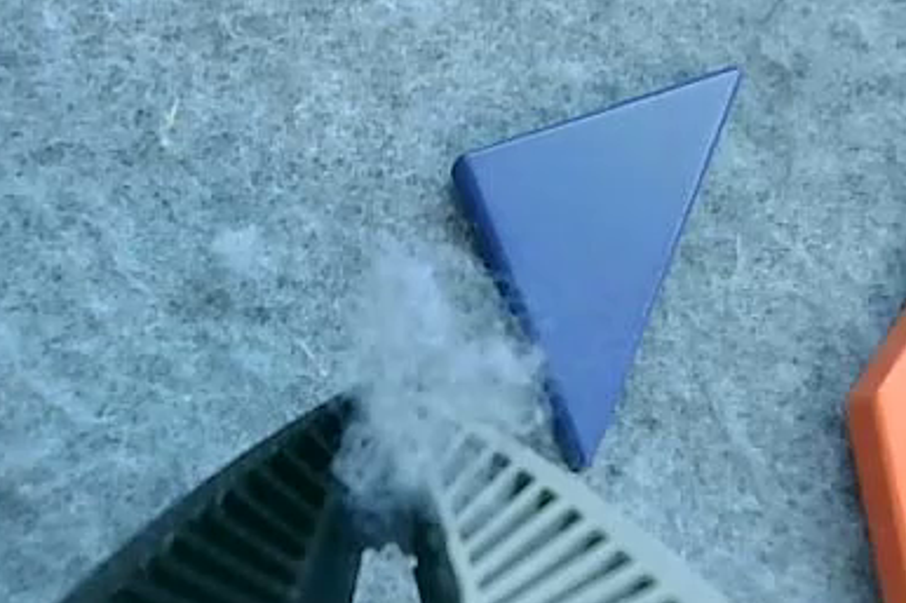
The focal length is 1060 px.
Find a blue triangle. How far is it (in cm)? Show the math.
Location: (578, 205)
Edges: (459, 193), (665, 272)
Apparent span = sqrt((665 - 459)^2 + (272 - 193)^2) = 221 px
Actual span: about 3.0 cm
Depth = focal length * actual span / apparent span = 1060 * 3.0 / 221 = 14.4 cm
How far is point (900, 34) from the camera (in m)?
0.17
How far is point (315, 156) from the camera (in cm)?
15.0
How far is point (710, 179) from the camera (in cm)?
15.9
